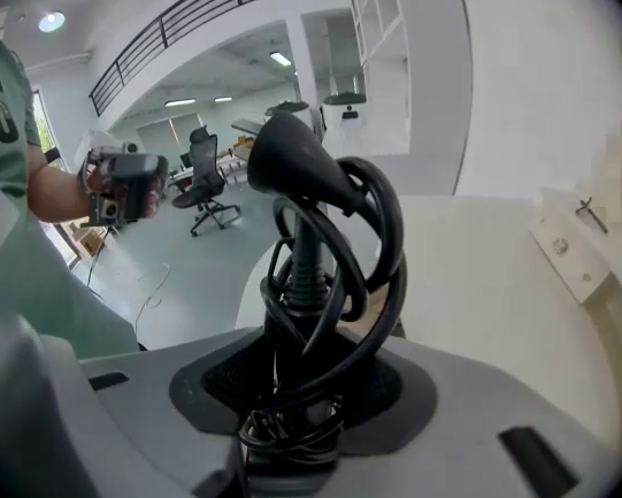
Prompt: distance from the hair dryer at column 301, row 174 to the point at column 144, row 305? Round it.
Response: approximately 1.8 m

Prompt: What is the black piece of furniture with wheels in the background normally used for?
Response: It is used for sitting on, usually at a desk.

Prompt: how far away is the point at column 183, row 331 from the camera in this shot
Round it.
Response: approximately 0.9 m

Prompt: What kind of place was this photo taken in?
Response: It was taken indoors, in a bright office-like room with white walls.

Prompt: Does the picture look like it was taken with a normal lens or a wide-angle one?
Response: A wide-angle, fisheye-like lens

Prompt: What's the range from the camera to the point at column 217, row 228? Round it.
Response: approximately 1.8 m

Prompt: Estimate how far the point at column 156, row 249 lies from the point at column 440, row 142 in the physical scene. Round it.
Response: approximately 2.6 m

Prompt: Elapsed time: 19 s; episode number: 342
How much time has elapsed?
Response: 19 s

